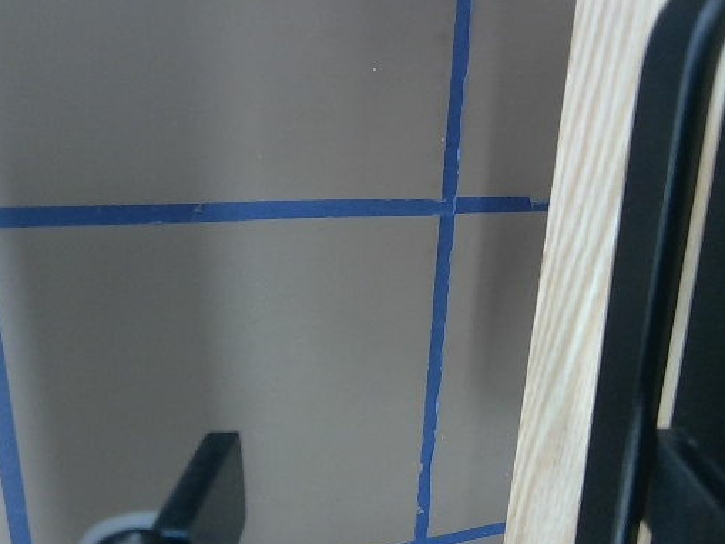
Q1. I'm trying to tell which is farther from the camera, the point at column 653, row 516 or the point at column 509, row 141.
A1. the point at column 509, row 141

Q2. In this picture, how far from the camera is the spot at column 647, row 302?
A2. 12.1 centimetres

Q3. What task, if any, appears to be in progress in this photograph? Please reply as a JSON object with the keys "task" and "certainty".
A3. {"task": "possibly approaching or manipulating the object with the wood-grain edge; no definite action is visible", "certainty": "low"}

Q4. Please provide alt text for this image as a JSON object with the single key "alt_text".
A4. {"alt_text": "A grey surface divided by lines of blue tape, with a pale wood-grain strip and a black bar at the right and dark gripper parts at the bottom."}

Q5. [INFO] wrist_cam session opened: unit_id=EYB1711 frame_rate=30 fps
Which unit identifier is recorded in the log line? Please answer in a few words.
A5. EYB1711

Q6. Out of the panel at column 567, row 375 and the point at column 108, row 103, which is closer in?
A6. the panel at column 567, row 375

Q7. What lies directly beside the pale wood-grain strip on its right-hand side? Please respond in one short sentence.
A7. A long black bar with rounded edges lies directly beside the pale wood-grain strip.

